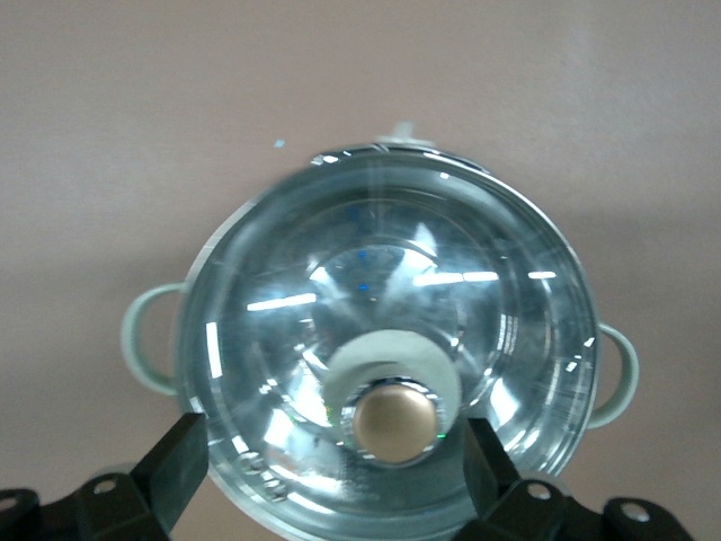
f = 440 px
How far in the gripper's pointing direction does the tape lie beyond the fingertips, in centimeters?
No tape in view

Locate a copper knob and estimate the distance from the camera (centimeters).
(395,422), 19.0 centimeters

